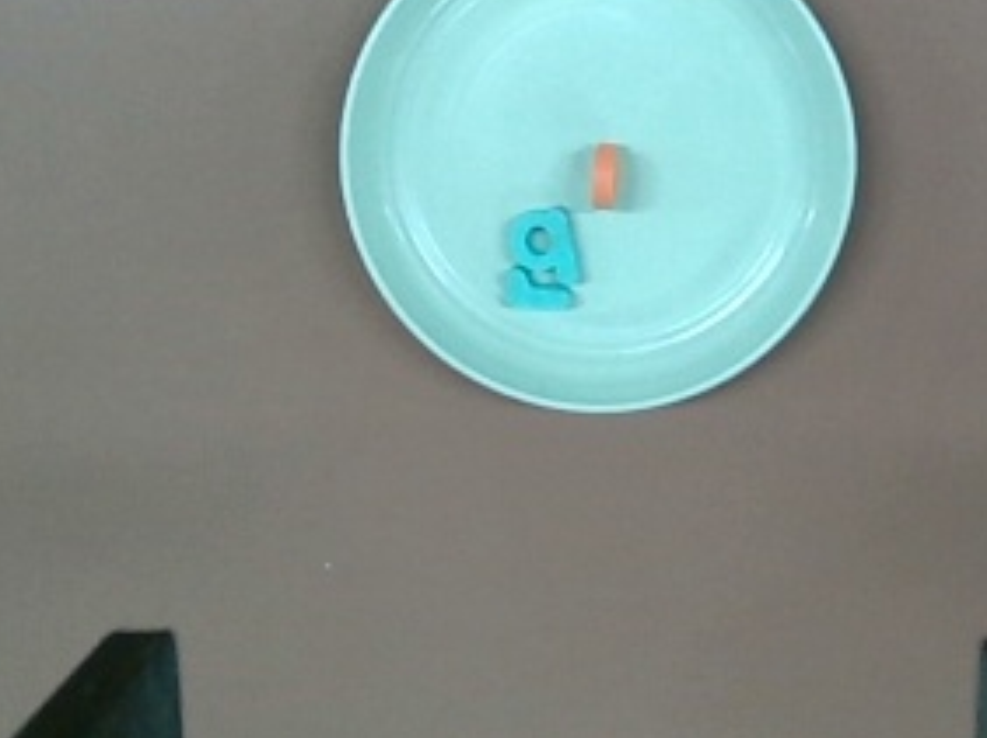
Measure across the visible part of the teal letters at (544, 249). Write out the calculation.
Physical size ≈ 4.1 cm
Edge pixels: (544, 208), (544, 309)
Size in the image = 309 - 208 = 101 px
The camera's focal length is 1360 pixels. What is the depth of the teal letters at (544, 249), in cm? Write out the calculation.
Depth = focal length × physical size / size in the image = 1360 × 4.1 / 101 = 55.2 cm
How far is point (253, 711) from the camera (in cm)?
58.4
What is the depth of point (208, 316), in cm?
56.0
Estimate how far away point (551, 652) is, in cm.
57.7
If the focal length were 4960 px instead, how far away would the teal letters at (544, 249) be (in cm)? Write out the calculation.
Depth = focal length × physical size / size in the image = 4960 × 4.1 / 101 = 201.3 cm
